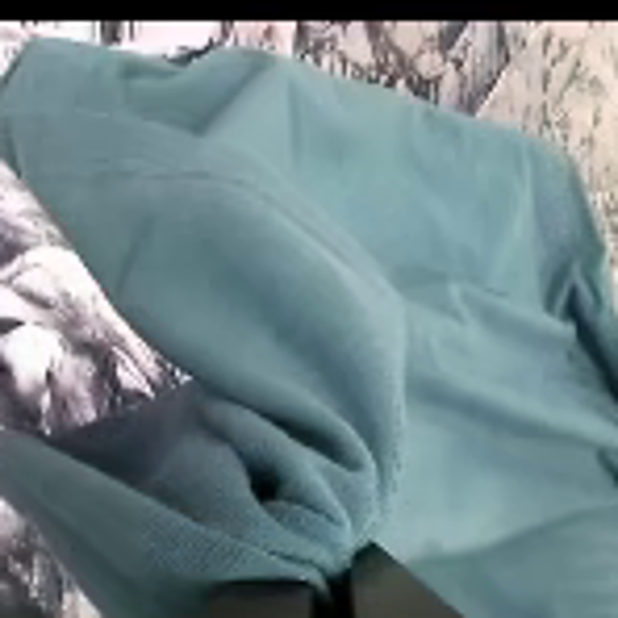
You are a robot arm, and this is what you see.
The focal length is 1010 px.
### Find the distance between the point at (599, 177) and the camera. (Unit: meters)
Around 0.604 meters.

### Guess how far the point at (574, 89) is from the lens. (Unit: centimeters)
Approximately 58.7 centimeters.

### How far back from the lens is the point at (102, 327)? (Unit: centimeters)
Looks like 35.3 centimeters.

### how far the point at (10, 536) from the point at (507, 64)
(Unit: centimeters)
Best guess: 35.8 centimeters.

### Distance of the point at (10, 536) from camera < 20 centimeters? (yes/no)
No.

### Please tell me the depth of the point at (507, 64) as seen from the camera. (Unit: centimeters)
Roughly 53.9 centimeters from the viewpoint.

